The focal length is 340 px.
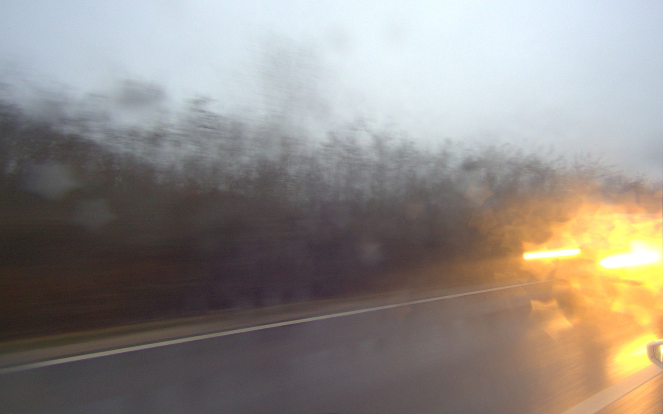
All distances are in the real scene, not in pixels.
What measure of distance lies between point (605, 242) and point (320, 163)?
22.8 ft

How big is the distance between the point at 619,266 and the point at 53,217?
1187 cm

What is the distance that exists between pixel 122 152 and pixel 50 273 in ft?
36.6

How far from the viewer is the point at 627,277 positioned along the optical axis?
6937mm

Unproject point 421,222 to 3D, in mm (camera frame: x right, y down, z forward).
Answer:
(3464, 491, 13408)

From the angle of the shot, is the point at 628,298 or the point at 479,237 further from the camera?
the point at 479,237

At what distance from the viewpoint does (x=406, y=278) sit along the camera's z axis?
11.8 metres

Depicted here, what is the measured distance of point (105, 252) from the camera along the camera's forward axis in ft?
25.2

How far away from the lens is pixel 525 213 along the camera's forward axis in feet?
64.6

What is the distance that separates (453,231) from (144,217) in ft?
35.6

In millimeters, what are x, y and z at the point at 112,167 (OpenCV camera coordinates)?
(-12029, -2194, 18460)

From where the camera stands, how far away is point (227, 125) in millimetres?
9211

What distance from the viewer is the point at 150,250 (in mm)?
8105

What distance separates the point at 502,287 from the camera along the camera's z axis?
7631 millimetres

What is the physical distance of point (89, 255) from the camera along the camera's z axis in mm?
7609

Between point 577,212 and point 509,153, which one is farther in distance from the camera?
point 509,153

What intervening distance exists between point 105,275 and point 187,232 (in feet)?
6.39

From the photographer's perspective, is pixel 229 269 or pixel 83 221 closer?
pixel 83 221

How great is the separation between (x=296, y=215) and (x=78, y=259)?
5.35 m

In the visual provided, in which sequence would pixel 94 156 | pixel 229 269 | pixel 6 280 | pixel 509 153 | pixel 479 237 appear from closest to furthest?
pixel 6 280
pixel 229 269
pixel 479 237
pixel 94 156
pixel 509 153

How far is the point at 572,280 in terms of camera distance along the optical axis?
293 inches

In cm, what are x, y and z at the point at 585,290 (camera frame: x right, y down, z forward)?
(537, 166, 726)

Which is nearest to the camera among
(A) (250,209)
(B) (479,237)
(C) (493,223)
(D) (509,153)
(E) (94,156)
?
(A) (250,209)
